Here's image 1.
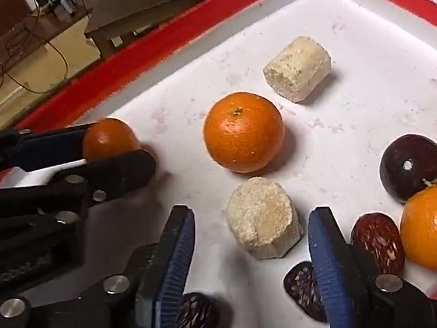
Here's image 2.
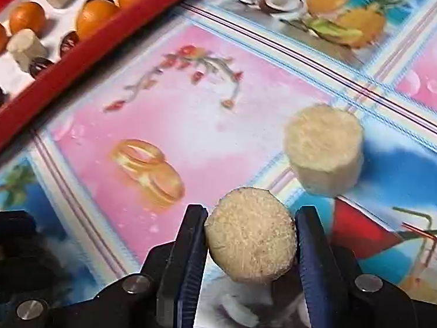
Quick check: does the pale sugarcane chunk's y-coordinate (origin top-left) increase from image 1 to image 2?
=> Yes
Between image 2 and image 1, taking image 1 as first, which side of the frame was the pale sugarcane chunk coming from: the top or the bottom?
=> The top
